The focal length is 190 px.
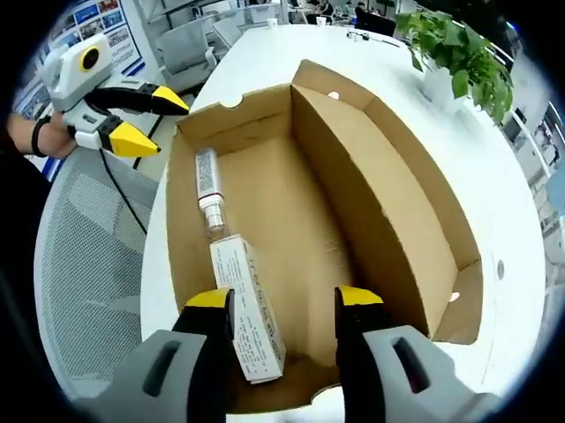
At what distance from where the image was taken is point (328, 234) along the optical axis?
20.1 cm

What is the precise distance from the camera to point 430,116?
299 millimetres

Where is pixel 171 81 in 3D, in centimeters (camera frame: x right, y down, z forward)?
(-112.8, -128.7, 130.2)

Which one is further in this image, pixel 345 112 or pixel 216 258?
pixel 345 112

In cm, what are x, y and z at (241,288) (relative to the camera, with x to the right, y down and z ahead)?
(-3.0, 5.8, 12.3)

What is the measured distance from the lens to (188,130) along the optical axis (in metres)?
0.200

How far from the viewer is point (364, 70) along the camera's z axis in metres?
0.392

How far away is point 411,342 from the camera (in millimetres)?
43

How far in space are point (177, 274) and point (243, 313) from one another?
5.6cm

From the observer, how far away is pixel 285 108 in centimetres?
22.5

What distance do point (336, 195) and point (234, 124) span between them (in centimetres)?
15.6

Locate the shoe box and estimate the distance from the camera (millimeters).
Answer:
(292, 220), 211 millimeters

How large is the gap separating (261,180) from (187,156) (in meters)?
0.102

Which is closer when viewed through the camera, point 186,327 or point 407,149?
point 186,327

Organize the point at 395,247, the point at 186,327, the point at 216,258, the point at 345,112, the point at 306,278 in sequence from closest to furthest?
the point at 186,327 → the point at 395,247 → the point at 216,258 → the point at 306,278 → the point at 345,112

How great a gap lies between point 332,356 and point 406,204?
0.169m

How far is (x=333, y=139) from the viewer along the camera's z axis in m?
0.156

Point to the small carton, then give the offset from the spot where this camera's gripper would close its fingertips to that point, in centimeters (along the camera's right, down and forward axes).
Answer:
(248, 307), offset (-3.6, 1.5, -1.1)

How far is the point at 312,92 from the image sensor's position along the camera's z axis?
205 mm
